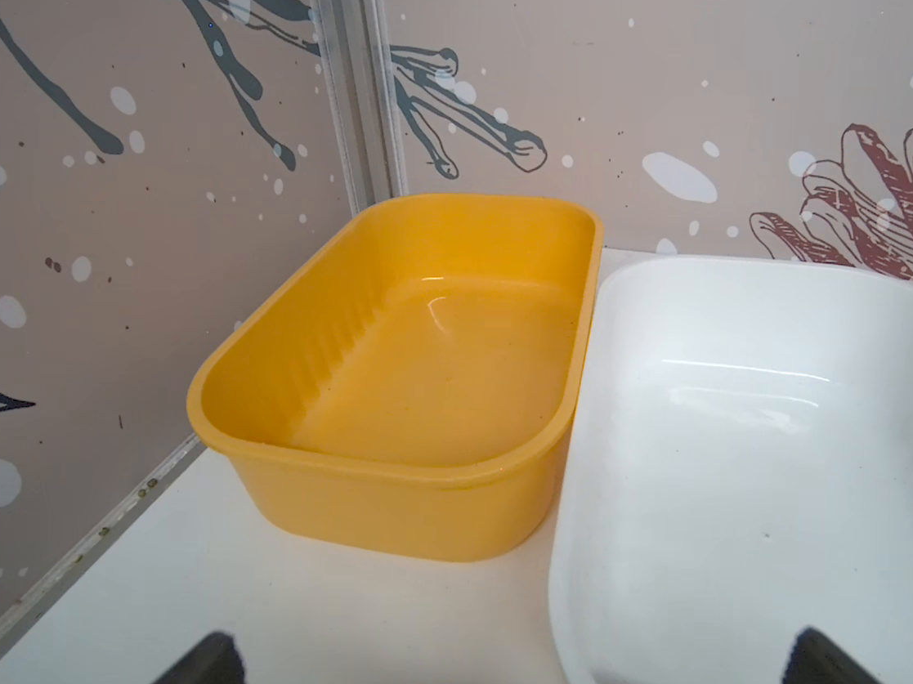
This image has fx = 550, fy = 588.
Suppose a camera move to centre the white tub located at [818, 468] is too large. Which side of centre will the white tub located at [818, 468] end up on, right or left?
Left.
A puck slides from the white tub located at [818, 468] horizontally toward the left border of the image. Will it go over the image's central vertical line?
Yes.
